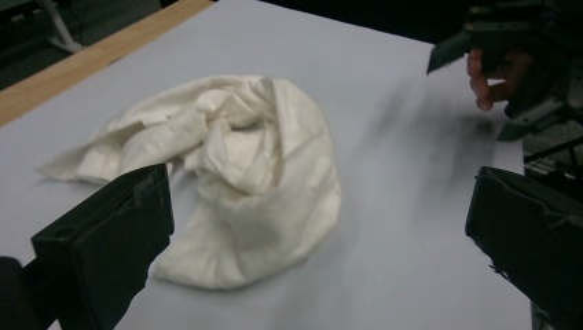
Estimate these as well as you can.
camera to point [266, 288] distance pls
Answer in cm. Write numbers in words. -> Twenty-two centimetres.
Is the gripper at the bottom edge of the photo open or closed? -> The gripper is open, with its two dark jaws spread wide apart.
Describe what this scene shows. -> A crumpled cream cloth lies on a white tabletop, seen between the two dark jaws of a gripper. At the upper right, part of a hand is visible next to another dark gripper-like device. The picture is somewhat blurry, and a strip of light wood runs along the table's edge at the upper left.
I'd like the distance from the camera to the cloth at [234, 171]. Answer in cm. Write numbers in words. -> Twenty-two centimetres.
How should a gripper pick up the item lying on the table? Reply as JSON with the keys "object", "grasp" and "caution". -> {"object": "crumpled cream cloth", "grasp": "pinch a raised fold between the jaws and lift slowly", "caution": "the fabric is soft and bunched up, so it may shift or unfold as it is lifted"}
